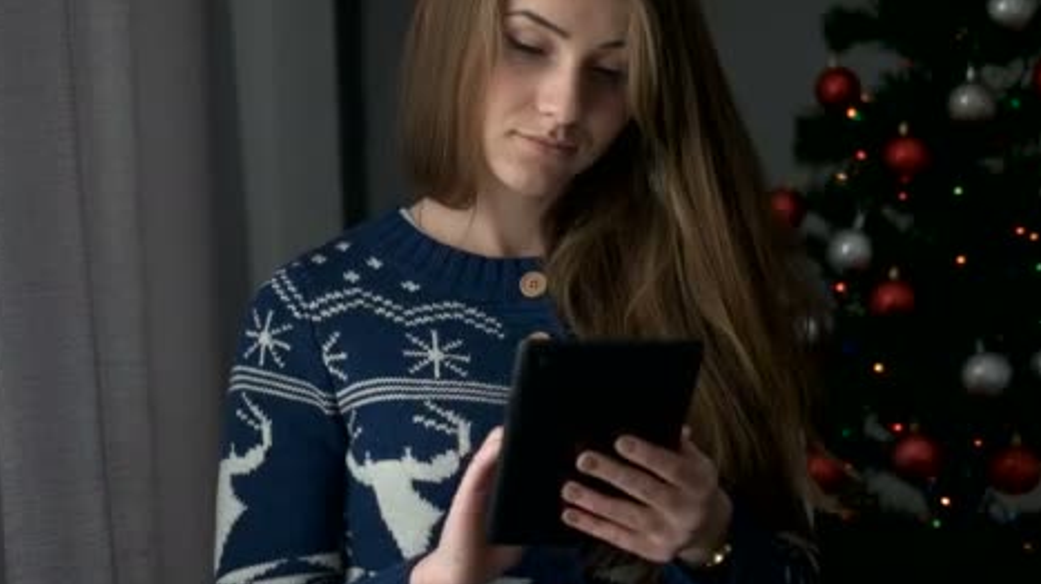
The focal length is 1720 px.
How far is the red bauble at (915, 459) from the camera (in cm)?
251.6
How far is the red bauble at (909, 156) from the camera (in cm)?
251.8
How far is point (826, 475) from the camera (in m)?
2.369
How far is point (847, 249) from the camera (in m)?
2.549
